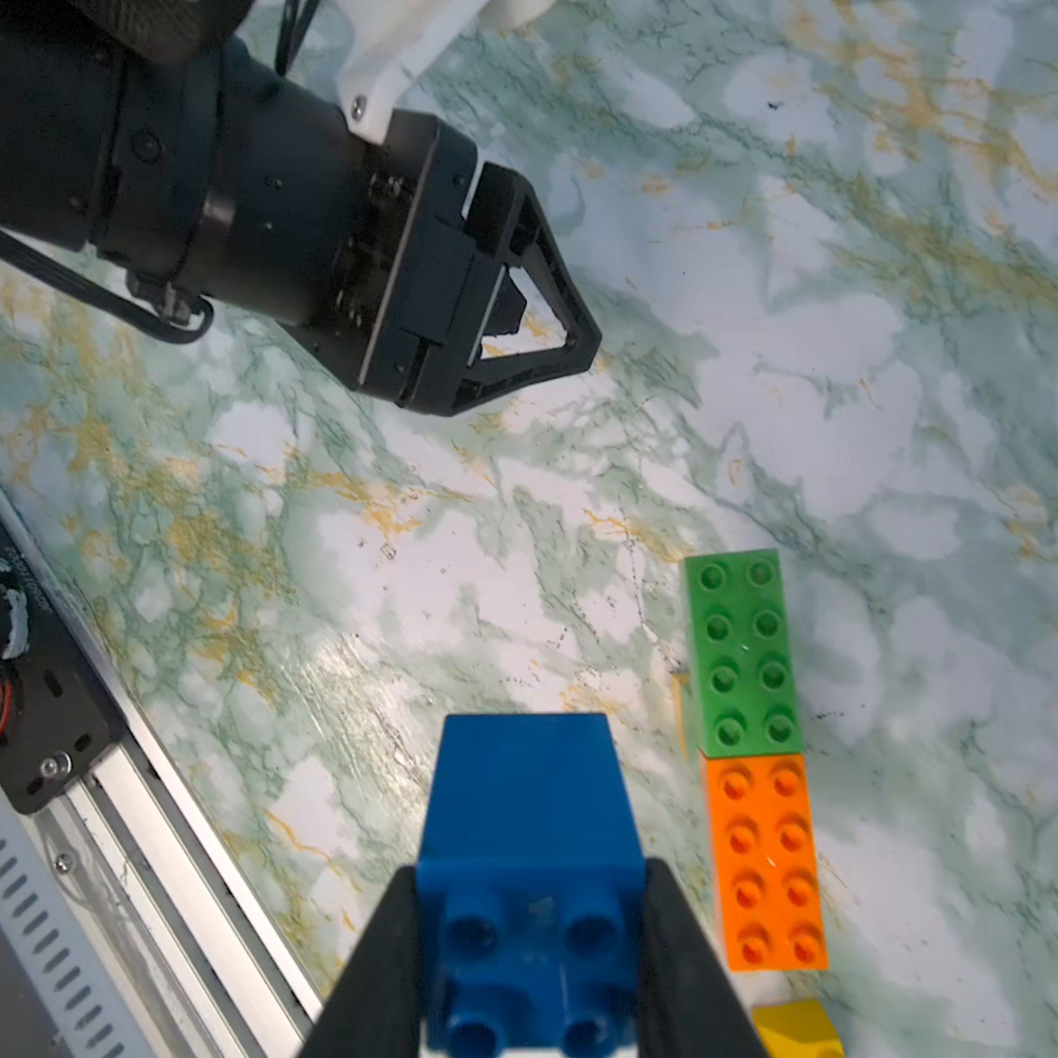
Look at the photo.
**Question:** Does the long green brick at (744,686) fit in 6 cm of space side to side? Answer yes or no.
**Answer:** Yes

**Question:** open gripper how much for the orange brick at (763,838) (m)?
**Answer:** Approximately 0.032 m.

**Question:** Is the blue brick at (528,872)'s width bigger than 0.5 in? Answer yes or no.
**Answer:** Yes

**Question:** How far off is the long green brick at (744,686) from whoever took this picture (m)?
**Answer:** About 0.206 m.

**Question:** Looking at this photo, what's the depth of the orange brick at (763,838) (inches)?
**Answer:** The orange brick at (763,838) sits about 8.0 in away.

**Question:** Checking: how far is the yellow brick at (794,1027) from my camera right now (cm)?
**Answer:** 26.8 cm.

